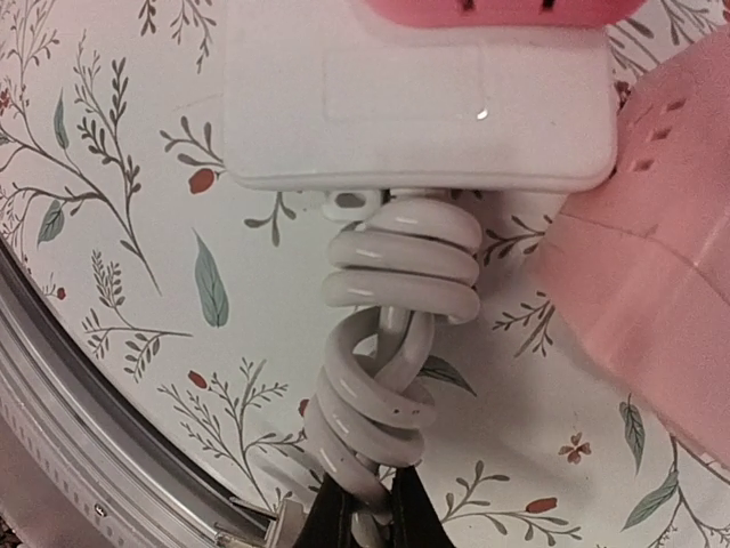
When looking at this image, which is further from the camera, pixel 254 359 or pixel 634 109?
pixel 254 359

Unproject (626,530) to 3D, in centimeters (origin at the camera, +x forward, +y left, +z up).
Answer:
(10.0, -9.7, -9.6)

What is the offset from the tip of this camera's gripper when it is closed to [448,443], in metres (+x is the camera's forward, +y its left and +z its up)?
(0.016, -0.024, 0.001)

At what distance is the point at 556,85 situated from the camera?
5.5 cm

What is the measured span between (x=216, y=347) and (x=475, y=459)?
0.091m

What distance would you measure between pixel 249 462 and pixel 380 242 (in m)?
0.108

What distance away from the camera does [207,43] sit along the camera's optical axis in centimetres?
10.1

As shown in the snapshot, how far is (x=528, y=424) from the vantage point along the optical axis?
0.101 metres

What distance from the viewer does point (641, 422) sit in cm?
9.2

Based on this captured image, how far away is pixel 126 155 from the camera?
117 mm

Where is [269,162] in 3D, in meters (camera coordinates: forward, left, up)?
(0.071, 0.018, 0.021)

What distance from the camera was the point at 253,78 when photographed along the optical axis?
67mm

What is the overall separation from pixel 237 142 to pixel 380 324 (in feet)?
0.155

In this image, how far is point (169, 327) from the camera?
127mm

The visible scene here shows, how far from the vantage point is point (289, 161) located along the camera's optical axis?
7.0cm

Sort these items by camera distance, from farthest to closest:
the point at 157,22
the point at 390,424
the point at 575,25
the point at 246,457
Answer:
the point at 246,457 > the point at 157,22 > the point at 390,424 > the point at 575,25

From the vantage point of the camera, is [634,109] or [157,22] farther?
[157,22]

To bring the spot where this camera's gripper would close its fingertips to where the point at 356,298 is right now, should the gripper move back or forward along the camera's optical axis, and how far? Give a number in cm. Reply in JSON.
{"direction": "back", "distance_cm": 1.8}

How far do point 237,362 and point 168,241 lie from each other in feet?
0.153

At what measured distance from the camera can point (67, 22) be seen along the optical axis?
0.375 ft

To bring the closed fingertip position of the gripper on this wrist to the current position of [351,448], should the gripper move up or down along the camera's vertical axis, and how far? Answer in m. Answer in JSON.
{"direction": "up", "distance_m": 0.017}

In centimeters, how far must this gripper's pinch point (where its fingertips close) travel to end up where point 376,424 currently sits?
2.9

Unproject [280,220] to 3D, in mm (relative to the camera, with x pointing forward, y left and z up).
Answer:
(107, 24, 14)

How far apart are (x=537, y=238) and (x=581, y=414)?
2.14 inches

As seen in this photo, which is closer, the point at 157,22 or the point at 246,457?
the point at 157,22

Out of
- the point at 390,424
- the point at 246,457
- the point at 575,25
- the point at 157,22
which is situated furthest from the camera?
the point at 246,457

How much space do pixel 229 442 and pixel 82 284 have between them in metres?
0.092
